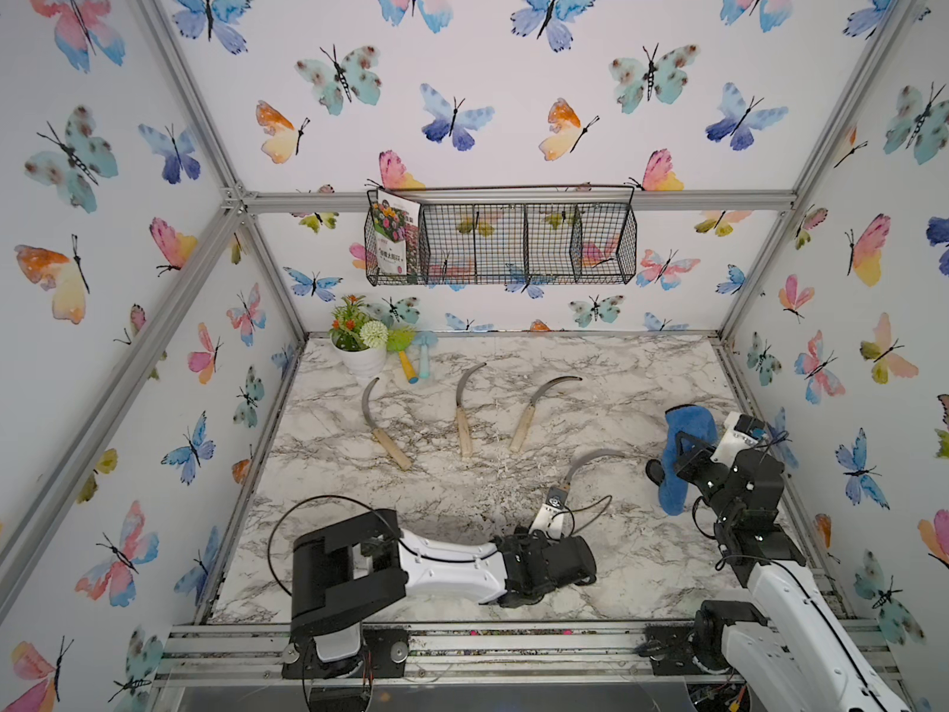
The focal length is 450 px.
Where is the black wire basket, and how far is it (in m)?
(509, 233), 0.987 m
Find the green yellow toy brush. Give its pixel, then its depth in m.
(398, 341), 1.198 m
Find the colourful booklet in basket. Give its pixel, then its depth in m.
(393, 212), 0.886 m
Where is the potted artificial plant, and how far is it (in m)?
(359, 340), 1.029 m
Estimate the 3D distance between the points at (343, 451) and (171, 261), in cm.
48.8
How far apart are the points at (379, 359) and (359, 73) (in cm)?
58.3
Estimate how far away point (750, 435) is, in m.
0.699
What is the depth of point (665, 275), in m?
1.127
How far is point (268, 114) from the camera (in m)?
0.843
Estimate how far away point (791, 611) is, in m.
0.513
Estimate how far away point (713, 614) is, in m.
0.673
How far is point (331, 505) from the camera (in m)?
0.924
